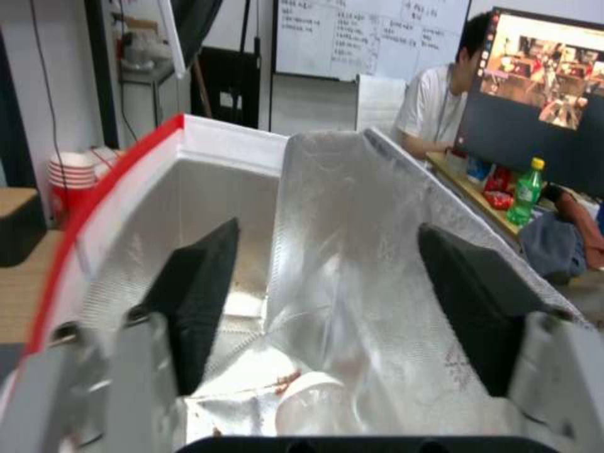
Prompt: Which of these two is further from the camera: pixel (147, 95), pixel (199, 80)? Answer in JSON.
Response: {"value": "pixel (199, 80)"}

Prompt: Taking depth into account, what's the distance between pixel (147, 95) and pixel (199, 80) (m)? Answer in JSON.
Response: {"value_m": 0.88}

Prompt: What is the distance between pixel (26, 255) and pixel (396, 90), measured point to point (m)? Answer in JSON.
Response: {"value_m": 1.82}

